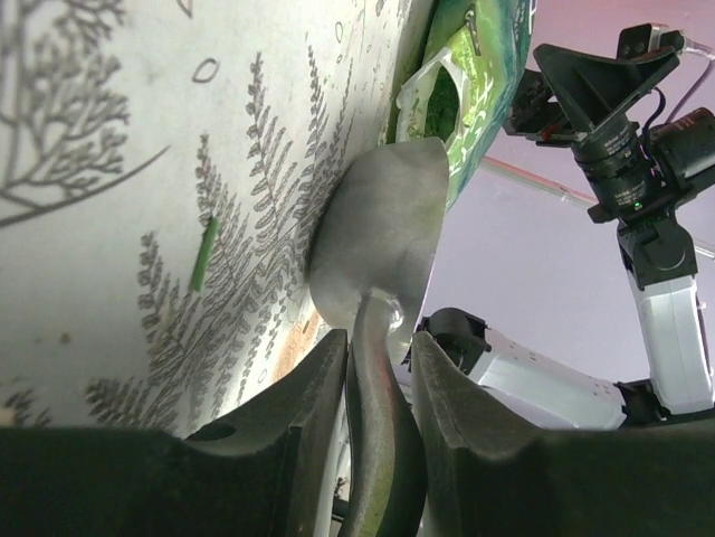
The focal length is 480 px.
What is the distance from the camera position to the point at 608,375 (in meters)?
0.90

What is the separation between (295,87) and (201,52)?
43 mm

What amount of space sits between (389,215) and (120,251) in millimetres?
109

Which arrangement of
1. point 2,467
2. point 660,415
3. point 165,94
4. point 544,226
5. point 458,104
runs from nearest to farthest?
point 2,467, point 165,94, point 458,104, point 660,415, point 544,226

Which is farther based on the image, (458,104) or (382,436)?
(458,104)

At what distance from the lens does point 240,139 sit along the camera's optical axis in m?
0.09

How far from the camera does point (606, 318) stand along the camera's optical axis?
0.86 metres

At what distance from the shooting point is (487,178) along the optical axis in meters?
0.84

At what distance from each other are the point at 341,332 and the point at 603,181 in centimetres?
42.6

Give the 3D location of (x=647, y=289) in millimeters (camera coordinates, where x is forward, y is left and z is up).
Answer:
(487, -307, -22)

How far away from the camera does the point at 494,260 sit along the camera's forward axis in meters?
0.88

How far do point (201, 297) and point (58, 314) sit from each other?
38 millimetres

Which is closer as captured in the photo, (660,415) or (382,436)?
(382,436)

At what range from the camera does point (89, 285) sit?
0.06m

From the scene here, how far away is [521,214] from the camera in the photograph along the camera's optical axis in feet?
2.79

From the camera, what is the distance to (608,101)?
15.34 inches

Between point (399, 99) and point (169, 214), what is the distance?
0.20 meters

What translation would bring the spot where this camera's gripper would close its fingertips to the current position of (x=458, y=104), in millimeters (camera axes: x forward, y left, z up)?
(101, -47, 106)

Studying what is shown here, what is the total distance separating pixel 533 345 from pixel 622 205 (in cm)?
50.3

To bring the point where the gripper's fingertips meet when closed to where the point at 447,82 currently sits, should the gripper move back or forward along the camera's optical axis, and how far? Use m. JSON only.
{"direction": "forward", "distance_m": 0.101}

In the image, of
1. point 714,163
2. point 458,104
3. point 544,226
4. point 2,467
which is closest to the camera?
point 2,467

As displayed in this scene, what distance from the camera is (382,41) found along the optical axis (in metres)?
0.19

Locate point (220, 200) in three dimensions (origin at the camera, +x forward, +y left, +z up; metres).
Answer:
(0.088, 0.024, 0.012)

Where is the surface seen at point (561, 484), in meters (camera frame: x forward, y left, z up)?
(0.034, -0.015, -0.016)

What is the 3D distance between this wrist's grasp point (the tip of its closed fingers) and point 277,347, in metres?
0.04

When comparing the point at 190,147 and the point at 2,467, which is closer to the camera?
the point at 2,467

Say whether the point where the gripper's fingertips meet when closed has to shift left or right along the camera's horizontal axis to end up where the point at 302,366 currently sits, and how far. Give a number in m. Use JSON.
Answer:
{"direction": "left", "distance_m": 0.019}
